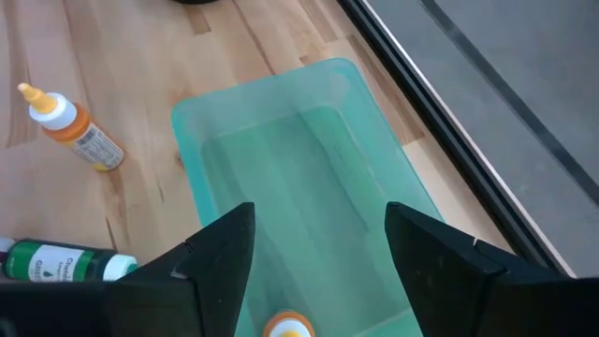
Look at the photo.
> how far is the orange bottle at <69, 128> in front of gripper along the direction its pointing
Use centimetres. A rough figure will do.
15 centimetres more.
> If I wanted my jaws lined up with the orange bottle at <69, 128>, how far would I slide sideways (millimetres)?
That's 200 millimetres left.
